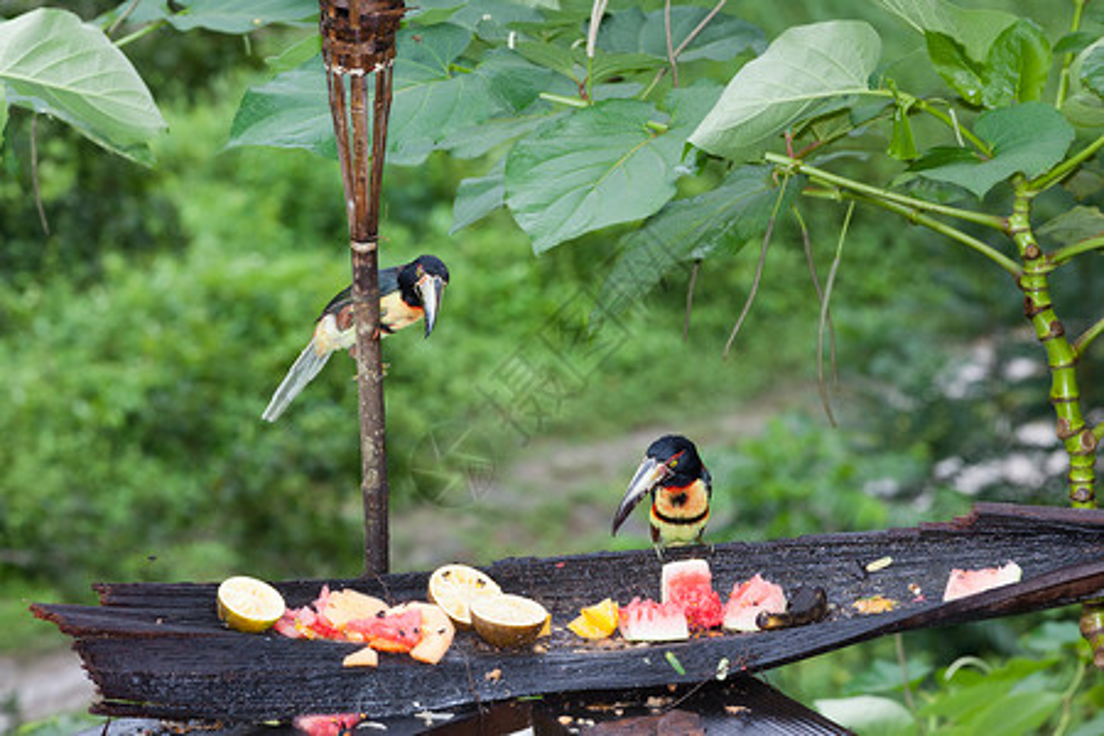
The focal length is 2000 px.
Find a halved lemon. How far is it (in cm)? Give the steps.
Position in the image: (509, 619)
Edge pixels: (472, 617), (545, 621)
Size in pixels = √((545 − 472)² + (621 − 617)²) = 73 px
Real size ≈ 7.0 cm
Distance from the camera = focal length × real size ÷ size in pixels = 2000 × 7.0 ÷ 73 = 191.8 cm
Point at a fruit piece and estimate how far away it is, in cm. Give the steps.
Position in the image: (980, 580)
Edge pixels: (943, 592), (1021, 570)
Size in pixels = √((1021 − 943)² + (592 − 570)²) = 81 px
Real size ≈ 8.0 cm
Distance from the camera = focal length × real size ÷ size in pixels = 2000 × 8.0 ÷ 81 = 197.5 cm
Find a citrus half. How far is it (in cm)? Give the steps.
Position in the image: (249, 604)
Edge pixels: (219, 594), (283, 614)
Size in pixels = √((283 − 219)² + (614 − 594)²) = 67 px
Real size ≈ 6.4 cm
Distance from the camera = focal length × real size ÷ size in pixels = 2000 × 6.4 ÷ 67 = 191.0 cm
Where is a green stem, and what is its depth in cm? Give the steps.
Position in the image: (889, 195)
Edge pixels: (764, 155), (1004, 226)
Size in pixels = √((1004 − 764)² + (226 − 155)²) = 250 px
Real size ≈ 26.2 cm
Distance from the camera = focal length × real size ÷ size in pixels = 2000 × 26.2 ÷ 250 = 209.6 cm
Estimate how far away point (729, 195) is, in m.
2.20
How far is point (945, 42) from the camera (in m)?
2.04
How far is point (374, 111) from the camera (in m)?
1.98
